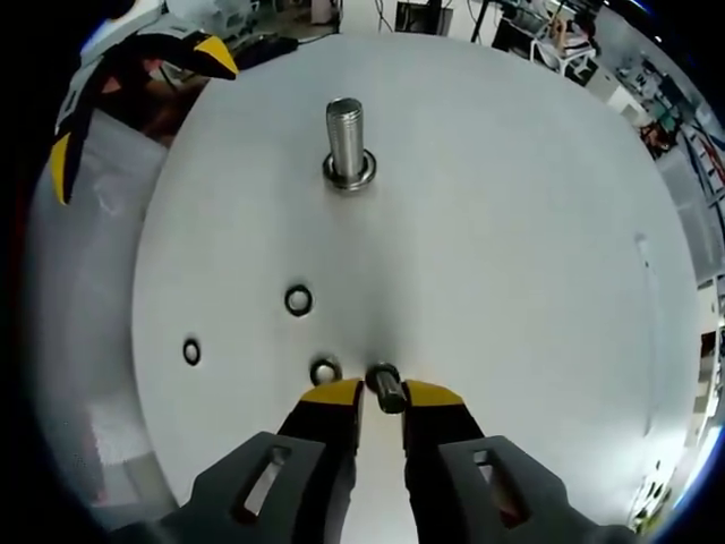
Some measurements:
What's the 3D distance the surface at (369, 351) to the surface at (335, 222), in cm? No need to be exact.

Around 8 centimeters, point to point.

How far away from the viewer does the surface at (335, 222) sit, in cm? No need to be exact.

15 centimeters.

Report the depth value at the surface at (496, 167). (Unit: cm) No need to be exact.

17 centimeters.

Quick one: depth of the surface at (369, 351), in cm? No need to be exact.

The depth is 13 centimeters.

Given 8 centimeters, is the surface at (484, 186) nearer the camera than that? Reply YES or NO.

NO.

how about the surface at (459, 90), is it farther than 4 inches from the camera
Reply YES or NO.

YES.

